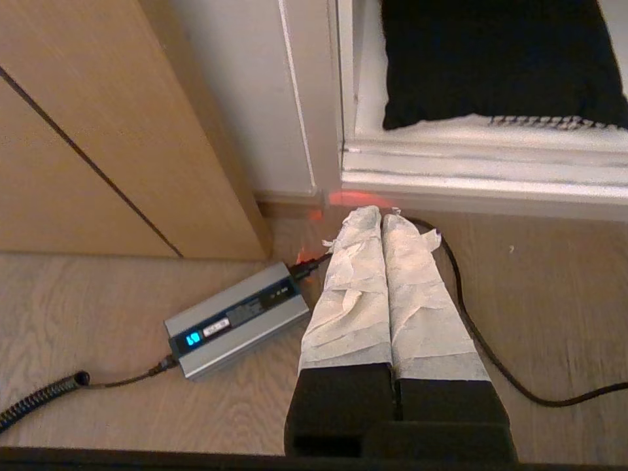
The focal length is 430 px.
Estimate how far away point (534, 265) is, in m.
0.788
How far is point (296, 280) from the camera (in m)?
0.756
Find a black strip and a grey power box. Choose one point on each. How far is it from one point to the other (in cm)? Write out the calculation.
Black strip: pixel (14, 86), depth: about 40.3 cm
Grey power box: pixel (232, 321), depth: about 70.8 cm
Gap across the image: about 31.0 cm
Depth gap = 70.8 - 40.3 = 30.5 cm
Total distance = sqrt(gap across the image^2 + depth gap^2) = sqrt(31.0^2 + 30.5^2) = 43.5 cm
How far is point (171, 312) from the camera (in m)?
0.775
